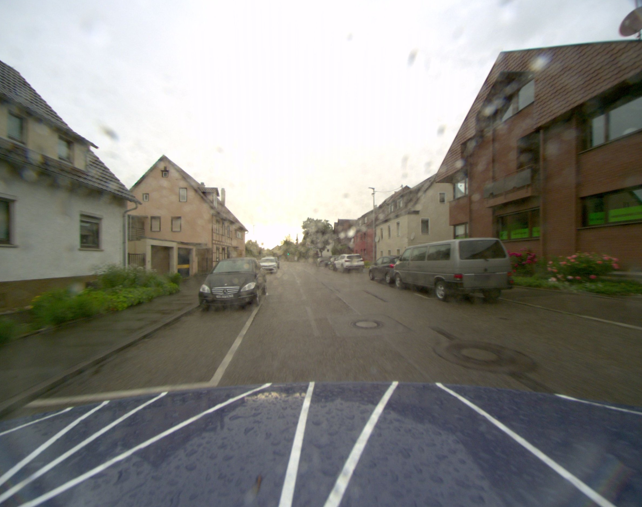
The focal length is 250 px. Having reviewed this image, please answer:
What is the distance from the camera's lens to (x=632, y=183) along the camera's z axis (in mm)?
7989

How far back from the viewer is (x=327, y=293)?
11056mm

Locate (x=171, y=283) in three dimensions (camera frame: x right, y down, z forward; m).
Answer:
(-6.57, 1.35, 10.58)

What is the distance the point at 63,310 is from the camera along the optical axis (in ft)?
17.1

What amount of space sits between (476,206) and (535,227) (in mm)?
2880

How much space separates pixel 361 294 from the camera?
34.0 feet

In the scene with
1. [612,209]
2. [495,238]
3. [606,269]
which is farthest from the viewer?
[495,238]

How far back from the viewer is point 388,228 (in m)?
27.9

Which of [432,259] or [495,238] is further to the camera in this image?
[495,238]

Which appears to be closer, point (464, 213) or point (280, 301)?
point (280, 301)

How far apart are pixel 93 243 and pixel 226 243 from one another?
56.3 feet

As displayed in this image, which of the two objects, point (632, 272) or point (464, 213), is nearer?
point (632, 272)

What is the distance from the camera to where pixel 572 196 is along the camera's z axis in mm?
9698

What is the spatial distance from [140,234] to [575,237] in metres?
28.1

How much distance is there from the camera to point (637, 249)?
7.85 meters

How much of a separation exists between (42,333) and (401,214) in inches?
947

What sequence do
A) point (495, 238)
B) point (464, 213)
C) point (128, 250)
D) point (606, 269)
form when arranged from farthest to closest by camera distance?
point (464, 213) → point (495, 238) → point (128, 250) → point (606, 269)

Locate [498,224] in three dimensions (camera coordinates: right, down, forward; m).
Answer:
(9.15, -1.47, 13.15)

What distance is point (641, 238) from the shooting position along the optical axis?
25.5 feet

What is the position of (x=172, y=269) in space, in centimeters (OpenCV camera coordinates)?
(-945, 106, 1524)

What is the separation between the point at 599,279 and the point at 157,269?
19204 millimetres

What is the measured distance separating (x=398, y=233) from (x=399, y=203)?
11.3 feet

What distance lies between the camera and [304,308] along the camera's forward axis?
7819mm
